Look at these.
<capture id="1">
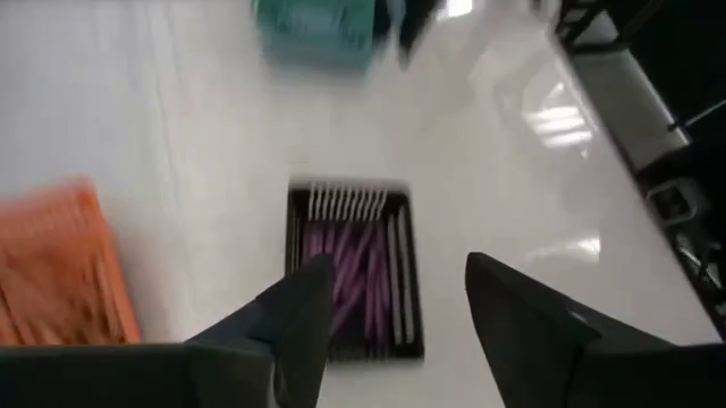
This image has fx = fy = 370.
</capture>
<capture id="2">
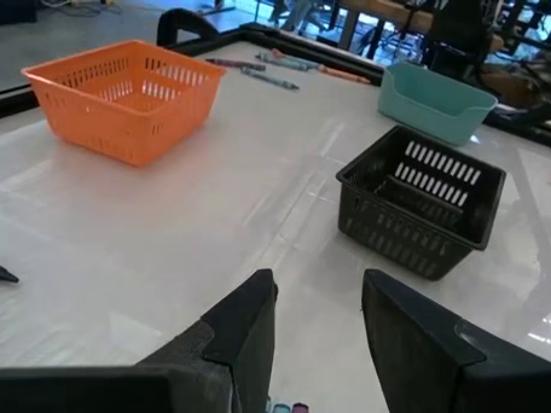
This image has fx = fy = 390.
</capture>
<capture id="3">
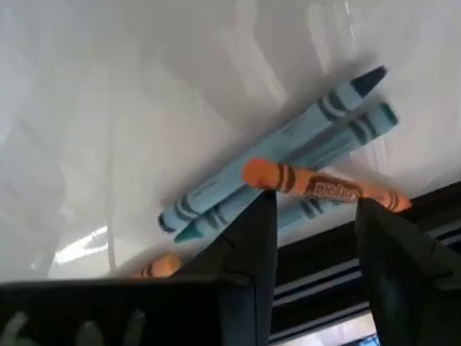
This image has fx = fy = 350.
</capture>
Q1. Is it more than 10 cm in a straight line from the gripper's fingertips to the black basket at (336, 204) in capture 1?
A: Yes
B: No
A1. A

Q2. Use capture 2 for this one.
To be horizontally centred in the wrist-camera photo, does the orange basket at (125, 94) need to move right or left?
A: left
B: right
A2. B

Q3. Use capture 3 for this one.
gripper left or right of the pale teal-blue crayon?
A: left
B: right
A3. B

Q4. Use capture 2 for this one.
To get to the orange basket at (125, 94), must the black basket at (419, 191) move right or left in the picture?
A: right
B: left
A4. B

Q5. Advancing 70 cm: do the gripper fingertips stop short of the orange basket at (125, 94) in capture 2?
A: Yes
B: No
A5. B

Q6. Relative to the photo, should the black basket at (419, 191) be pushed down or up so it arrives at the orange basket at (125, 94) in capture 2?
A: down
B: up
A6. B

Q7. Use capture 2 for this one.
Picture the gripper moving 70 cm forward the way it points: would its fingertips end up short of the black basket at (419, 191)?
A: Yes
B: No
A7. B

